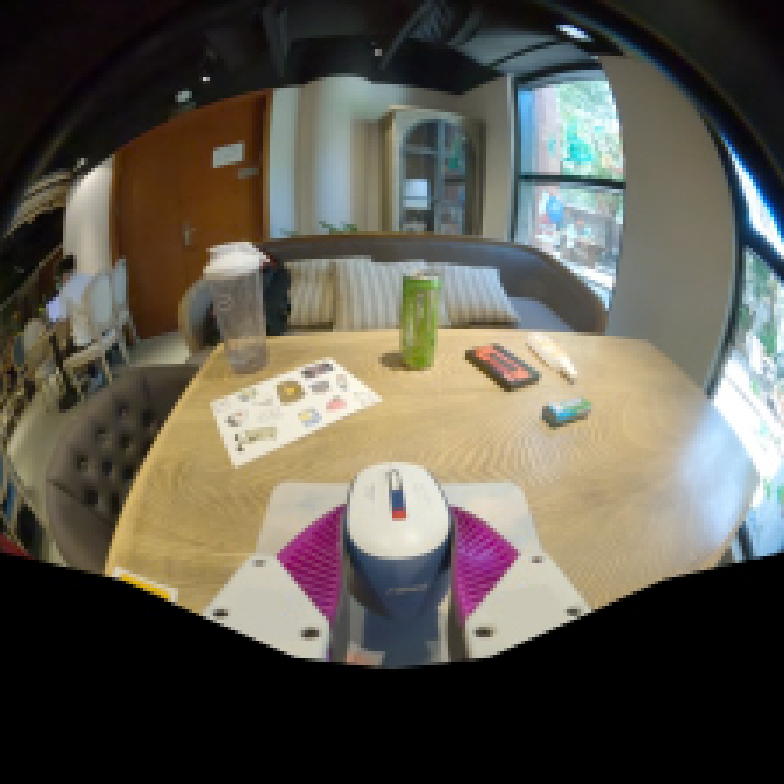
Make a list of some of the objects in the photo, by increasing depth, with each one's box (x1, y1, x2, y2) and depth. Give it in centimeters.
- clear plastic shaker bottle: [203, 242, 270, 374]; 37.1 cm
- blue battery: [542, 399, 592, 427]; 37.4 cm
- white sticker sheet: [210, 357, 382, 469]; 38.2 cm
- green beverage can: [399, 273, 441, 371]; 42.1 cm
- black and red box: [466, 343, 539, 392]; 49.4 cm
- white tube: [528, 332, 578, 382]; 54.5 cm
- striped pillow: [332, 259, 427, 332]; 117.2 cm
- striped pillow: [287, 256, 371, 329]; 122.8 cm
- striped pillow: [427, 262, 518, 326]; 123.8 cm
- black backpack: [203, 259, 290, 346]; 127.8 cm
- gray sofa: [178, 234, 606, 364]; 139.8 cm
- glass door cabinet: [382, 108, 480, 234]; 203.1 cm

